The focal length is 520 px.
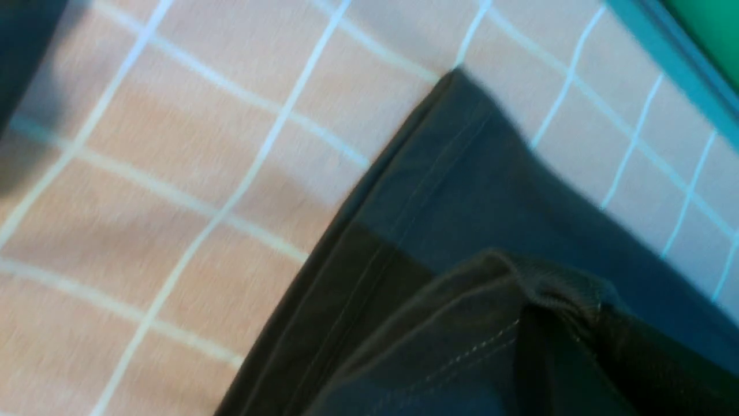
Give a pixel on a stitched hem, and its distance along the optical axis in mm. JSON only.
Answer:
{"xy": [403, 203], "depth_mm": 193}

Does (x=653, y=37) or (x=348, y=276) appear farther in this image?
(x=653, y=37)

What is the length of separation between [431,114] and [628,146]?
0.107 meters

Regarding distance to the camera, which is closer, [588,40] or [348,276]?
[348,276]

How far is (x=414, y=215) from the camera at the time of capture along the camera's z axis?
19.5cm

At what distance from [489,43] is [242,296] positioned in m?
0.134

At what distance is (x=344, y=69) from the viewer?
182mm

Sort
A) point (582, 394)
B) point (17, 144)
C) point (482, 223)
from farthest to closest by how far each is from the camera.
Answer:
point (482, 223) > point (17, 144) > point (582, 394)

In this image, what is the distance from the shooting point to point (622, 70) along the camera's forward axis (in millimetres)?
236

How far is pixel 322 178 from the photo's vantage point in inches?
7.13

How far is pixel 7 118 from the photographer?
5.48 inches

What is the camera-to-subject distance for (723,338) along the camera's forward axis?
27.5 centimetres

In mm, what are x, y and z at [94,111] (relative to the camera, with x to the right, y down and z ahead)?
(-79, -29, 150)

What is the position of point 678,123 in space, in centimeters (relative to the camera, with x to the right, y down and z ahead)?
(14.9, -4.4, 25.4)

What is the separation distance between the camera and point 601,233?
0.773 ft

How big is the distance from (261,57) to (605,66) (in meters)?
0.154

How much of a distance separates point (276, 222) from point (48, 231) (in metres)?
0.065

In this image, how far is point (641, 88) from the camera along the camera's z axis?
0.242 metres
